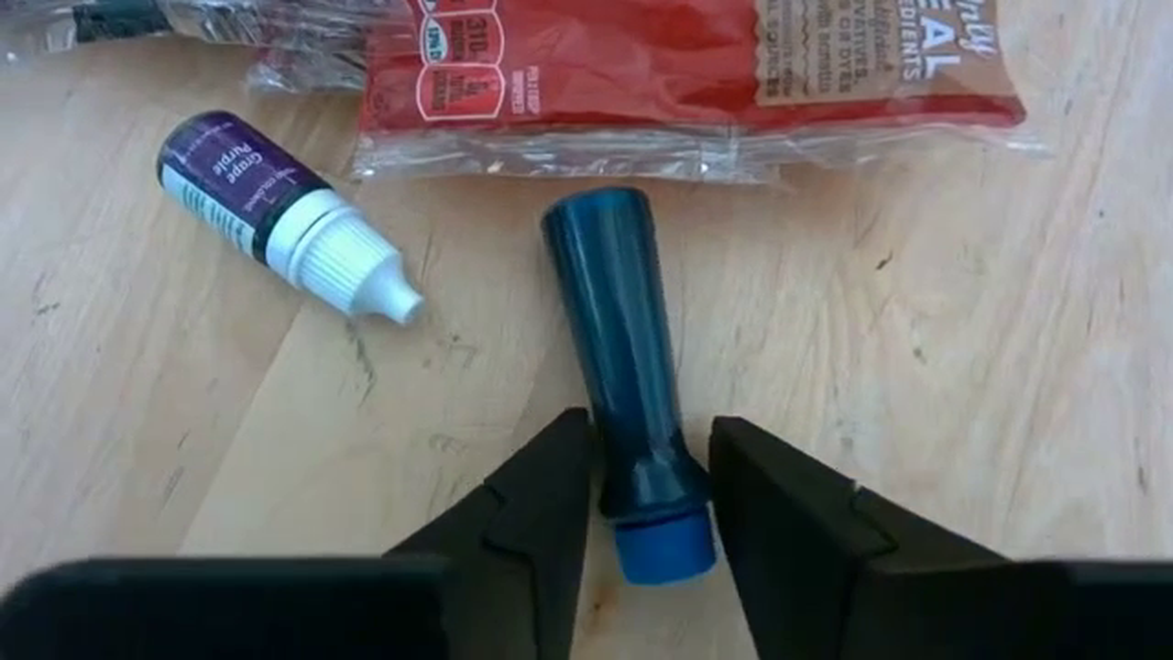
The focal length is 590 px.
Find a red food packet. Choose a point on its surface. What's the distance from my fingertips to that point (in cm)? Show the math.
Where the fingertips would meet: at (647, 434), depth ~ 10.9 cm
Red food packet: at (679, 74), depth ~ 8.9 cm
Ahead = object depth - fingertip depth = 8.9 - 10.9 = -2.0 cm
Right of the fingertips ~ 0.3 cm
Down from the fingertips ~ -5.8 cm
Distance = sqrt(ahead**2 + right**2 + down**2) = sqrt((-2.0)**2 + 0.3**2 + (-5.8)**2) = 6.1 cm
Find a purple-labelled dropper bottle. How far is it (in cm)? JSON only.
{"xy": [275, 209], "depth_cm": 9.1}
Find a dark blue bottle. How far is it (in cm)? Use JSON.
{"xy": [620, 330], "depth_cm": 9.1}
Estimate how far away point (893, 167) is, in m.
0.111
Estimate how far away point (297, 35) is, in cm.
9.5
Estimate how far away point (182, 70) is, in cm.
9.9
